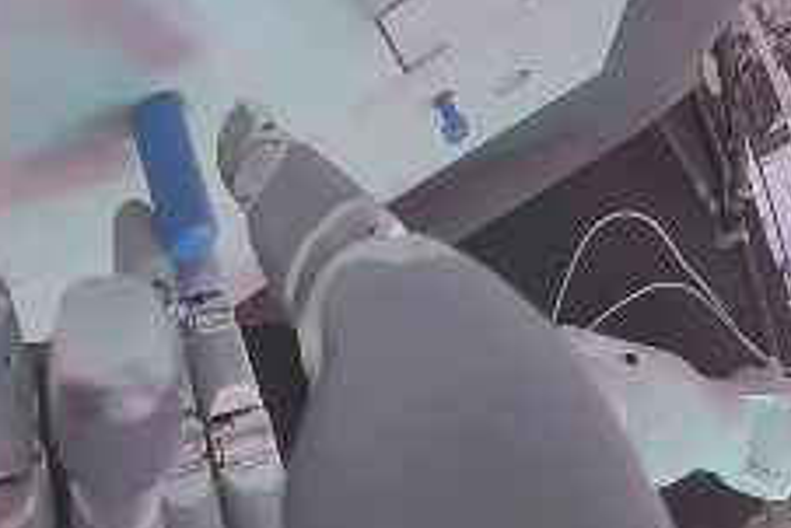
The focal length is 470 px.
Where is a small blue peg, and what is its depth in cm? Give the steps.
Location: (169, 176)
Endpoints: (154, 97), (196, 263)
Span in the image = sqrt((196 - 154)**2 + (263 - 97)**2) = 171 px
Physical span ~ 4.7 cm
Depth = focal length * physical span / span in the image = 470 * 4.7 / 171 = 12.9 cm
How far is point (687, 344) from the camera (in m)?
0.609
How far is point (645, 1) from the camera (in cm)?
23.5
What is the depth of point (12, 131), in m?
0.123
